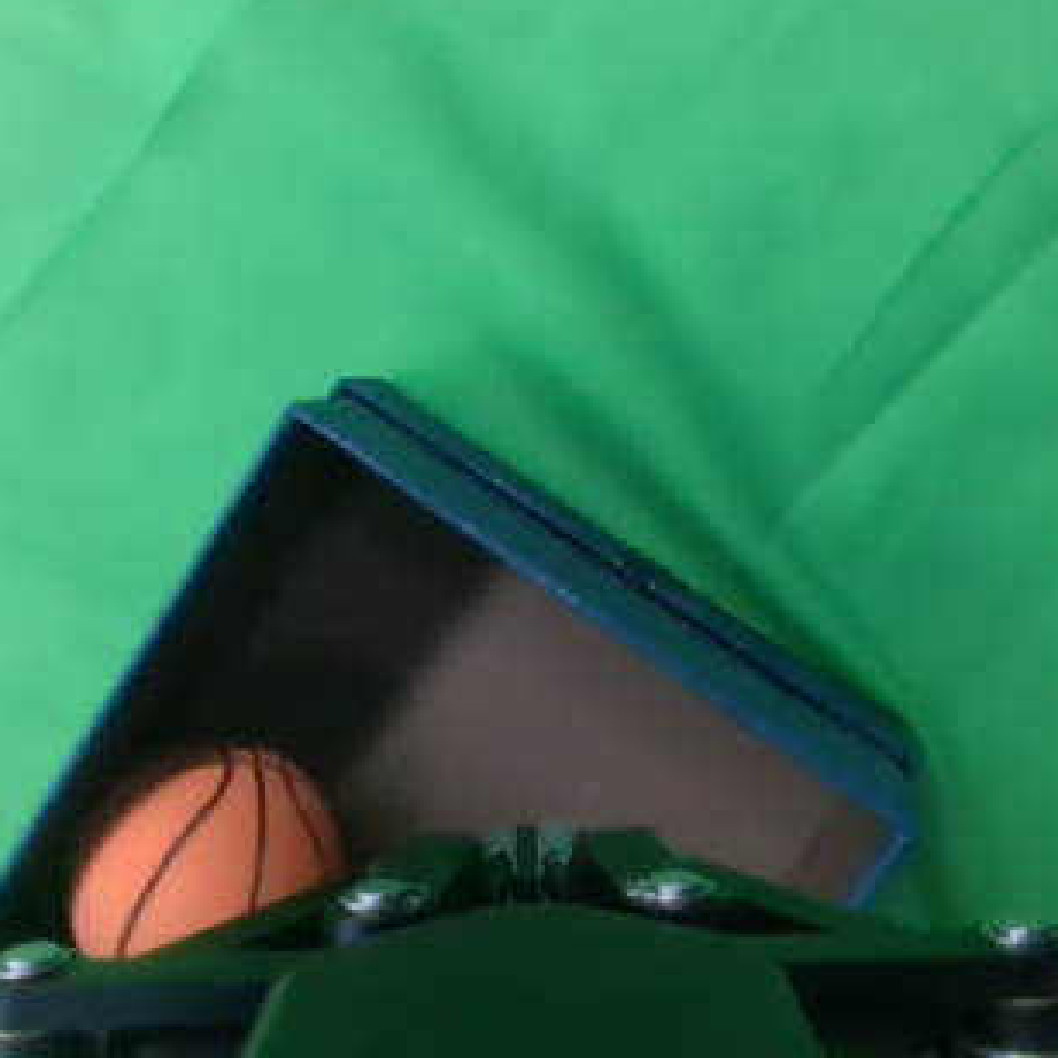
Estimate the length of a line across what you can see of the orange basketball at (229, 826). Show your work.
True size ≈ 5.6 cm
Opposite edges: (69, 888), (321, 792)
Size in pixels = sqrt((321 - 69)^2 + (888 - 792)^2) = 270 px
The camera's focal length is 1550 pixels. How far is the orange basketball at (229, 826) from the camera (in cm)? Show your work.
Depth = focal length * true size / size in pixels = 1550 * 5.6 / 270 = 32.1 cm
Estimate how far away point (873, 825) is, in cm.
37.0
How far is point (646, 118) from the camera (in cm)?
37.2
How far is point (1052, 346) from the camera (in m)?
0.363
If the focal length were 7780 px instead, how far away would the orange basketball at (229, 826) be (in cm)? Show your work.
Depth = focal length * true size / size in pixels = 7780 * 5.6 / 270 = 161.4 cm
